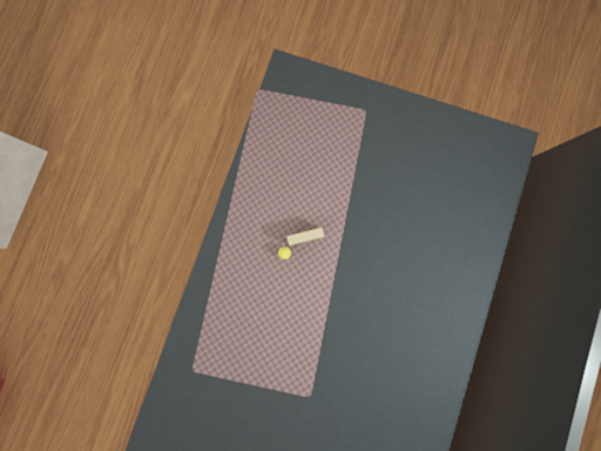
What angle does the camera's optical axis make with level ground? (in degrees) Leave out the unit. 84
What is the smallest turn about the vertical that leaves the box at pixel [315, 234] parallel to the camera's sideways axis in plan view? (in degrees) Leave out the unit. 14
